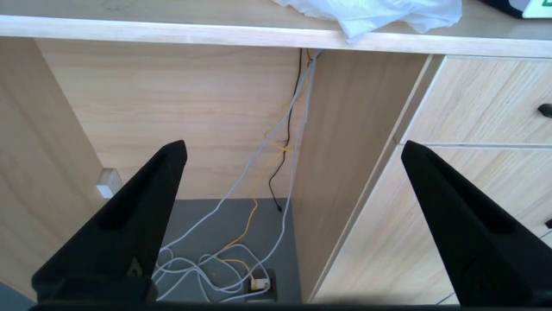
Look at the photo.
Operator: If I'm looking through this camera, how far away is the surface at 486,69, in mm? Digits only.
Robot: 340
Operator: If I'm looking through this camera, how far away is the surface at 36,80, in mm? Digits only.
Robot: 796
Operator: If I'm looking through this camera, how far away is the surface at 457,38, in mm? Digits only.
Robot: 308
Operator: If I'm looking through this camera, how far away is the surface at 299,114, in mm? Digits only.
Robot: 990
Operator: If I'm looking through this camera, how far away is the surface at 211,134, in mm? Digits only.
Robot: 1061
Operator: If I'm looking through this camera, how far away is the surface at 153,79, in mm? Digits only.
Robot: 892
